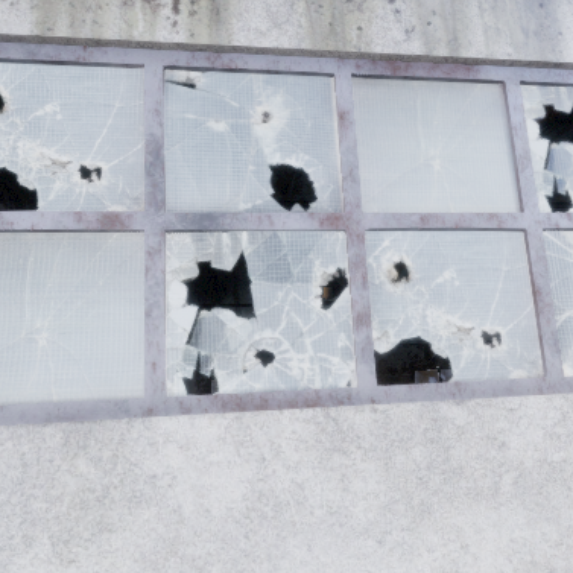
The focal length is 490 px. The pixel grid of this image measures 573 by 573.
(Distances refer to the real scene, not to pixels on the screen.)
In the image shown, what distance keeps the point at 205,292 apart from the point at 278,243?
354cm

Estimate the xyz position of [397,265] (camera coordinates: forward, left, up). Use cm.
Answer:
(1229, -285, 48)

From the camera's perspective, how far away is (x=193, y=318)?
597 inches

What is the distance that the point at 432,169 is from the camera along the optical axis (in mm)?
7095

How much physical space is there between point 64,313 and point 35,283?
105 centimetres

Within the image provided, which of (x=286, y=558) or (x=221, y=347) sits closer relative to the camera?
(x=286, y=558)

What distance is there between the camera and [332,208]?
8.59m

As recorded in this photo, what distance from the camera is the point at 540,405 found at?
251 cm

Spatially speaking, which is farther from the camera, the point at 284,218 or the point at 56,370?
the point at 56,370

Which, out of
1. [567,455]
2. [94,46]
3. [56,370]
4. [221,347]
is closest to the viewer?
[567,455]

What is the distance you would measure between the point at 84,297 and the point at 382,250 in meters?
6.37

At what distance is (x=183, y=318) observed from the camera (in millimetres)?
15106

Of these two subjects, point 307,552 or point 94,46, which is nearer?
point 307,552

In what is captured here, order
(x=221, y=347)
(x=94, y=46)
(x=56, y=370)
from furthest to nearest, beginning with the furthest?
(x=221, y=347) → (x=56, y=370) → (x=94, y=46)

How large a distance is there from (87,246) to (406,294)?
8.72 meters

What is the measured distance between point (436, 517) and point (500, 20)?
121 inches

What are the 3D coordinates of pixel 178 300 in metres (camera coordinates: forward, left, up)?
(13.73, 2.93, -0.46)

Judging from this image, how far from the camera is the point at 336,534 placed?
7.39ft

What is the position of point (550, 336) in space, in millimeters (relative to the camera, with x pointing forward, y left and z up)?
(2691, -1535, -297)

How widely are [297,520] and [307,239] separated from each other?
8.36 meters

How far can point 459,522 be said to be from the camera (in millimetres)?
2300

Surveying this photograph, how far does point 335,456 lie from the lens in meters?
2.36

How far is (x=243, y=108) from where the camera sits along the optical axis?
5.39m
